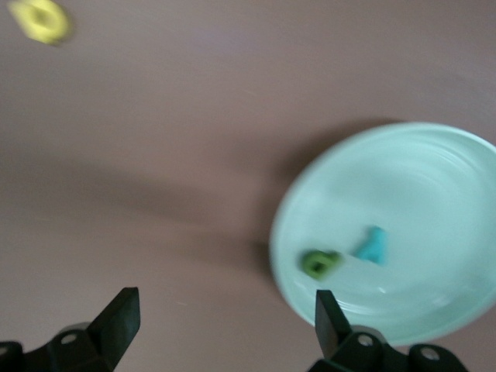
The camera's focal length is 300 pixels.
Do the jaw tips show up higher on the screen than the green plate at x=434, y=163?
No.
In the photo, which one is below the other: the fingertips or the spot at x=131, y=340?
The spot at x=131, y=340.
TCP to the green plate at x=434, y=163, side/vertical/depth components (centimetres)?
right 15.6, up 7.0 and forward 7.6
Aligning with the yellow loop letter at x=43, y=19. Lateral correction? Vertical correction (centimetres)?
left 13.3 and up 17.0
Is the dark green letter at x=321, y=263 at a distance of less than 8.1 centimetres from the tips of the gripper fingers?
No.
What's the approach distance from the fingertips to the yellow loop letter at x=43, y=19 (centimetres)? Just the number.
6.5
